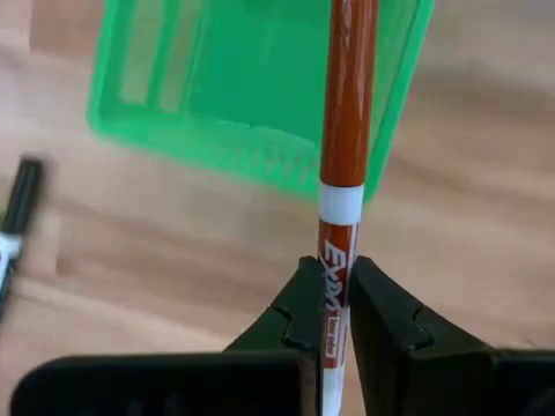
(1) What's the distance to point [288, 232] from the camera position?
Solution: 7.7 in
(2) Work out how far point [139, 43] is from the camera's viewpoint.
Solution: 7.7 in
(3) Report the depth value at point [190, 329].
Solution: 8.4 in
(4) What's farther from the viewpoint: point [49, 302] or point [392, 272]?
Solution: point [49, 302]
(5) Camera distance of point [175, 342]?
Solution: 8.5 in
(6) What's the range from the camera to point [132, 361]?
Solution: 1.5 in
